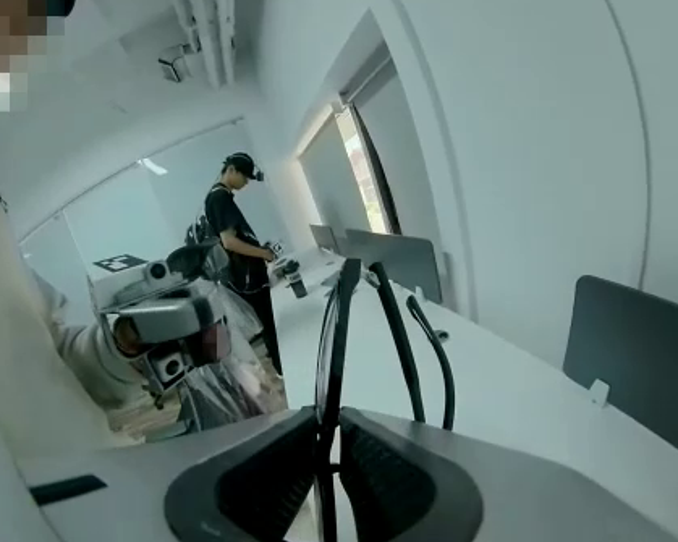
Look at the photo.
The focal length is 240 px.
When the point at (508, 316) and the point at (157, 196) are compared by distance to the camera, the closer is the point at (508, 316).
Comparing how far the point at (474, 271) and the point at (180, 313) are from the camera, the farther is the point at (474, 271).
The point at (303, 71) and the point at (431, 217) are 109.6 cm apart.
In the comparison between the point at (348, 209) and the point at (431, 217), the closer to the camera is the point at (431, 217).
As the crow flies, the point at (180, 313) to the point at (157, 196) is 253.3 cm.
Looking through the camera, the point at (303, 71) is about 119.5 cm away.
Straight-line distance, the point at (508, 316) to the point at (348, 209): 144.5 cm.
